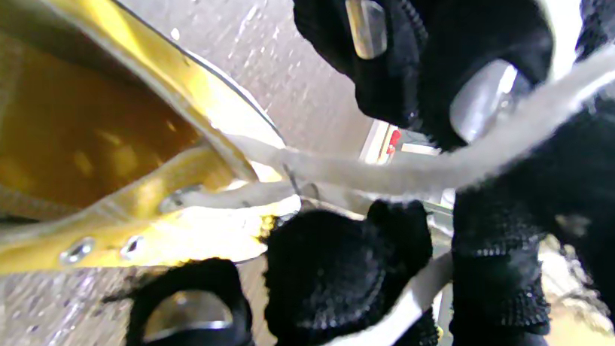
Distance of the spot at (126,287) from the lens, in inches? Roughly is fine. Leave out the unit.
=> 8
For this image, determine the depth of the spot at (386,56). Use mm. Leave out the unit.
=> 100
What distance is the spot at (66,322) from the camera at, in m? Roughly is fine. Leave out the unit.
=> 0.17
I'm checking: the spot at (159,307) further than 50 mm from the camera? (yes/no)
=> Yes
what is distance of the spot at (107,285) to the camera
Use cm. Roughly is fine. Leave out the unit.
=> 18
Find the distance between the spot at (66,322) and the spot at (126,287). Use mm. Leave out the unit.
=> 33
